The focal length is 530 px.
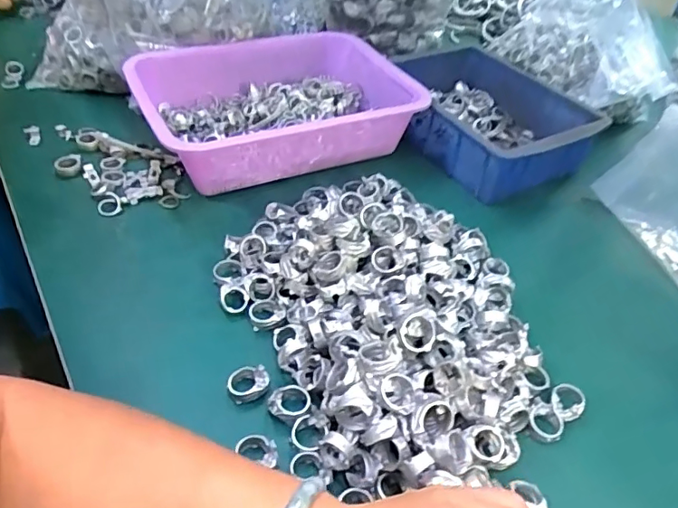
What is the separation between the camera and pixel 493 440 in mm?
346

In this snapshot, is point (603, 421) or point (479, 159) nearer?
point (603, 421)

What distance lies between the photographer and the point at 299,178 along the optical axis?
0.590m

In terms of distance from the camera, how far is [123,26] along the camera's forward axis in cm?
62.4

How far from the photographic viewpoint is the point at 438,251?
18.07 inches

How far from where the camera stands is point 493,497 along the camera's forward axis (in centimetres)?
26.0

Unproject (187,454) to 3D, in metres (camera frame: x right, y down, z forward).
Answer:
(-0.083, 0.111, 0.290)

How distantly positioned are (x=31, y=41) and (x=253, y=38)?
1.197 ft

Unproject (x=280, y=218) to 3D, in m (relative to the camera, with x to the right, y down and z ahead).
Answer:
(-0.056, -0.034, 0.502)

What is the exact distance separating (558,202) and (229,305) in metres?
0.399

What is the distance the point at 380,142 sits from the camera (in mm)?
608

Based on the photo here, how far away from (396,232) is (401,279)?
0.141 feet

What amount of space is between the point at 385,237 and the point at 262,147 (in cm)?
20.0

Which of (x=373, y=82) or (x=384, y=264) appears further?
(x=373, y=82)

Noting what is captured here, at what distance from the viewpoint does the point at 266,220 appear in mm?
505

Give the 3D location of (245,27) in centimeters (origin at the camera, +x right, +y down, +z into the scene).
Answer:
(-11.6, -28.2, 65.3)

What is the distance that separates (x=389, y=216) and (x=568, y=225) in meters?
0.239

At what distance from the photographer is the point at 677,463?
0.388 metres

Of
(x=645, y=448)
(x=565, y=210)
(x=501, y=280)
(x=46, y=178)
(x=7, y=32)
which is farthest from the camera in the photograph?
(x=7, y=32)

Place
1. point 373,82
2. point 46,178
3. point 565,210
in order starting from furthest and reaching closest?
point 373,82
point 565,210
point 46,178

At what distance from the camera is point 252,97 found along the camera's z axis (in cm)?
63.9

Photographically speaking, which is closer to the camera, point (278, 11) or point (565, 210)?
point (565, 210)

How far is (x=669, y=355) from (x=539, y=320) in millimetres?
113
